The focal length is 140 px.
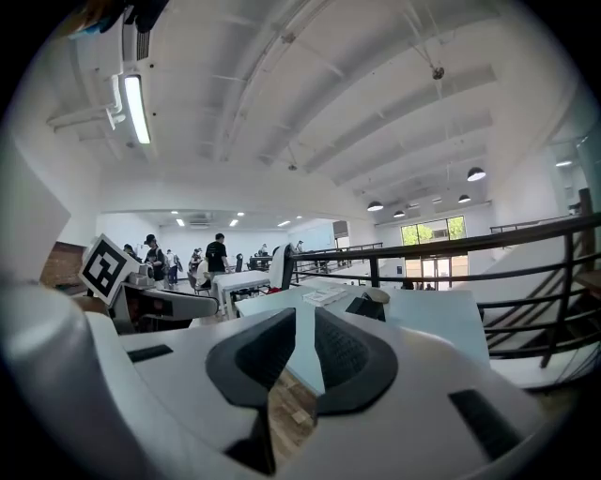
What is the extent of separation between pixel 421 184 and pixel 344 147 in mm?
3735

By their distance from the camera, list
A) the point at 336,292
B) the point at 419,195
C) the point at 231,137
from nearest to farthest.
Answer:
the point at 336,292 < the point at 231,137 < the point at 419,195

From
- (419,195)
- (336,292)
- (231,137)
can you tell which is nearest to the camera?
(336,292)

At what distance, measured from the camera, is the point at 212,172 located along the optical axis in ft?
9.914

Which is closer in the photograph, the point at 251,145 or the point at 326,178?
the point at 251,145

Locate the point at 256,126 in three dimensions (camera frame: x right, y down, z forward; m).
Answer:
(-0.934, -2.317, 2.386)

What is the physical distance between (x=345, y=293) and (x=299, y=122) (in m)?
3.261

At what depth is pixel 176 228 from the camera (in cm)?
490.6

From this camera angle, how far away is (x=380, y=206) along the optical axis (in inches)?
163.01

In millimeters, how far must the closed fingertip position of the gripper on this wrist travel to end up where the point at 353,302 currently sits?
508

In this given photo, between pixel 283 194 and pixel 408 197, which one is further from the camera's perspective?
pixel 408 197

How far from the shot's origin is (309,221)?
6130 millimetres

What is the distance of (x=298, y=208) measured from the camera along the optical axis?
427.7 centimetres

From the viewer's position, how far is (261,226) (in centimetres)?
586.7

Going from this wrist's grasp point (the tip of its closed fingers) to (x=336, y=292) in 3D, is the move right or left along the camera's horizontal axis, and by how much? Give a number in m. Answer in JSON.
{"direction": "right", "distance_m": 0.221}

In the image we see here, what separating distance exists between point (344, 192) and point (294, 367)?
577.0 cm

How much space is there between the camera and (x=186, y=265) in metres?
5.019

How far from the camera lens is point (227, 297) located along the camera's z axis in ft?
4.626

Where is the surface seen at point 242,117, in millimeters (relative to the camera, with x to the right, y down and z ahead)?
(-1041, -2122, 1922)

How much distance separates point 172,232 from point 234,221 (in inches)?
112.11

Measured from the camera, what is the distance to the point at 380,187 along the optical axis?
4.914 metres

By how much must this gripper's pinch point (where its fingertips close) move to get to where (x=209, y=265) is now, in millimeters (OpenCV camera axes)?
(-2057, 556, 2705)

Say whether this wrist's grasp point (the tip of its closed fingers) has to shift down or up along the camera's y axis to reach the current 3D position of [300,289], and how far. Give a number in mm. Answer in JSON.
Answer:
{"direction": "down", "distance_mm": 374}

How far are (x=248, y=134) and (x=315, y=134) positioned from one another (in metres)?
1.577

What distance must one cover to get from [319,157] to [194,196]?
3.527m

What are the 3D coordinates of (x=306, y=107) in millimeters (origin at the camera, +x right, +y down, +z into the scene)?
(82, -2522, 2137)
